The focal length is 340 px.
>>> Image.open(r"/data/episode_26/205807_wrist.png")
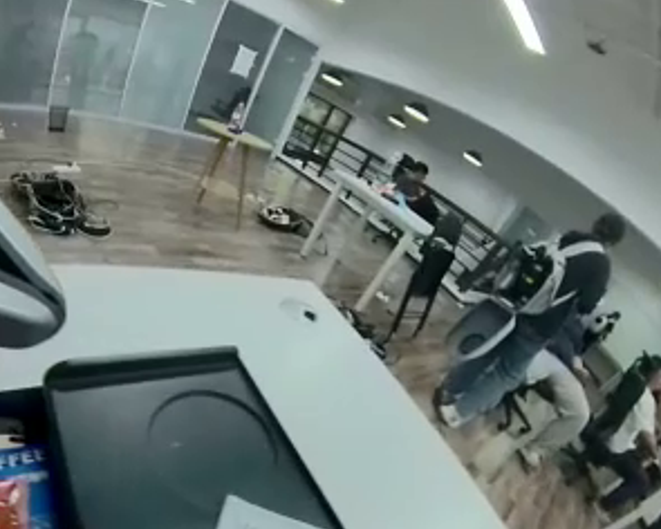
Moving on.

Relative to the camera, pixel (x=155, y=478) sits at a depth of 13 cm.
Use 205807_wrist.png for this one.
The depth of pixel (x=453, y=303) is 433 cm.
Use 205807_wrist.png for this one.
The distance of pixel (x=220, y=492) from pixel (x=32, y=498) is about 11 cm.
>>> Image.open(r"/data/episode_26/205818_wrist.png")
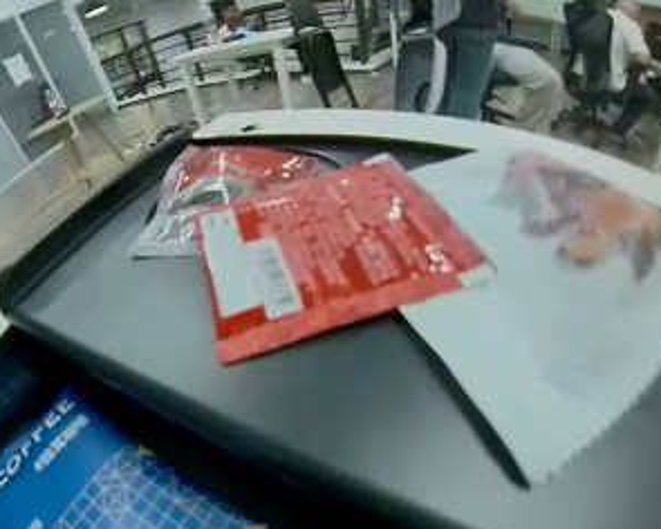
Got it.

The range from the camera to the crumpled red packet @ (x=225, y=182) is 13 cm.
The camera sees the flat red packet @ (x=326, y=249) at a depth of 9 cm.
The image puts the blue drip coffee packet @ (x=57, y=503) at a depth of 7 cm.
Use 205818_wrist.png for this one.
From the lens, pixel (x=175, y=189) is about 13 cm away.
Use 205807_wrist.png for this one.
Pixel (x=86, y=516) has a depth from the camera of 9 cm.
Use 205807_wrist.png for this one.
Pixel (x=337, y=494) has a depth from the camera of 26 cm.
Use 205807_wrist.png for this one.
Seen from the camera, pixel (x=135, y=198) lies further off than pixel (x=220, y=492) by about 233 cm.
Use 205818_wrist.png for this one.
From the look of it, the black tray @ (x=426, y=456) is 5 cm from the camera.
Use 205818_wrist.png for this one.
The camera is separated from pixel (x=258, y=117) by 49 cm.
